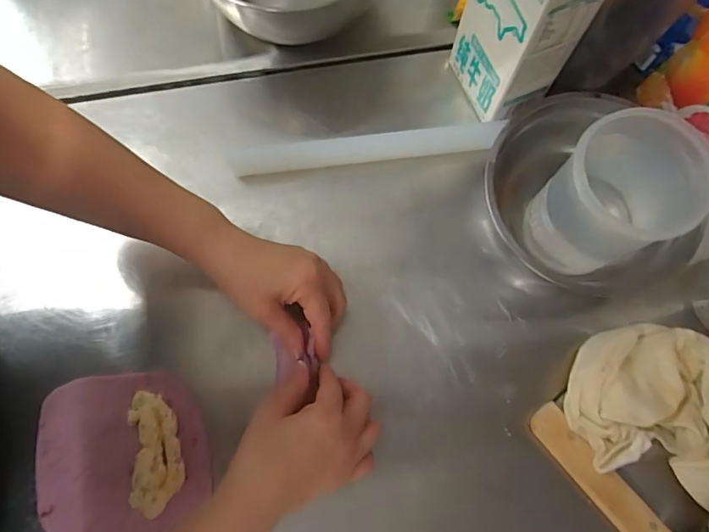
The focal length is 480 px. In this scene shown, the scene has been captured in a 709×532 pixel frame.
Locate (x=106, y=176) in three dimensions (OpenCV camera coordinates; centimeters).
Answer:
(-16.6, -6.0, 32.2)

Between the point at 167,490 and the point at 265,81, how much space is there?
0.407 meters

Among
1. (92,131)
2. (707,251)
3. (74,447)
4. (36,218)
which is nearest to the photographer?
(92,131)

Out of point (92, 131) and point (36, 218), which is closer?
point (92, 131)

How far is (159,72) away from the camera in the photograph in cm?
51.3

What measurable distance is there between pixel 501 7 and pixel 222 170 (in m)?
0.287

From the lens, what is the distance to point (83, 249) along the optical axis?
2.262ft

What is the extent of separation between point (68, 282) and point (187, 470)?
0.405 metres

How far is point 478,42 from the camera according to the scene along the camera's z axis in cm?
44.8

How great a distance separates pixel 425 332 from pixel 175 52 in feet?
1.293

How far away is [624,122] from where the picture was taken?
36.0 cm

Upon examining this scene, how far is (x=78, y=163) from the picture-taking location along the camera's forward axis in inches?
12.39

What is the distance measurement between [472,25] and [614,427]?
369mm

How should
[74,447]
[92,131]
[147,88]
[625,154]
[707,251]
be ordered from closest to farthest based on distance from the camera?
[92,131] < [625,154] < [74,447] < [707,251] < [147,88]

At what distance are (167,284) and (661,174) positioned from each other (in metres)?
0.502

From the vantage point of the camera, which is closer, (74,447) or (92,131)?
(92,131)

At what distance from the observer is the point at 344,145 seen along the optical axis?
1.563 feet

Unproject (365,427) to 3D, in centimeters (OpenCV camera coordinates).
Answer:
(0.8, 12.9, 38.1)

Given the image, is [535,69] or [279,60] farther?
[279,60]

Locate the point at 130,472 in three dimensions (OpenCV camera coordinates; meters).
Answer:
(-0.193, 0.178, 0.407)

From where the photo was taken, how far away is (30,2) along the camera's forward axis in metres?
0.546

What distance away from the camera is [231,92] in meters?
0.515

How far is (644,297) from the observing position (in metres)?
0.490
